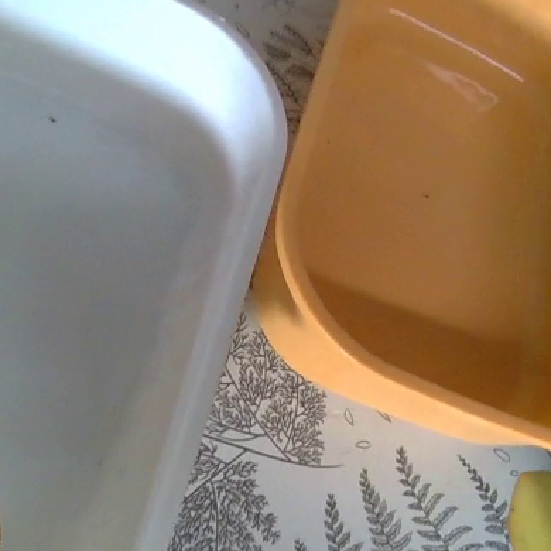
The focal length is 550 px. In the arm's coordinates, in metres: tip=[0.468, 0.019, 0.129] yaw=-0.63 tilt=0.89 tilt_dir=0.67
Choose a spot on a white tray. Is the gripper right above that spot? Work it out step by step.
White tray: pixel (34, 154)
Spot straight below the gripper: (154, 520)
Gap right in the image ~ -0.055 m
Gap up in the image ~ 0.137 m
Image right, in the arm's axes = (cos(yaw), sin(yaw)) = (cos(-0.63), sin(-0.63)) = (0.808, -0.589)
Image up, in the arm's axes = (-sin(yaw), cos(yaw)) = (0.589, 0.808)
Move = gap right * image right + gap up * image up = -0.055 * (0.808, -0.589) + 0.137 * (0.589, 0.808) = (0.036, 0.143) m
Target = tip + move = (0.468, 0.019) + (0.036, 0.143) = (0.504, 0.162) m
Length of the move = sqrt(0.036**2 + 0.143**2) = 0.147 m
Lined up (within 0.02 m)? 0.147 >= 0.02, so no
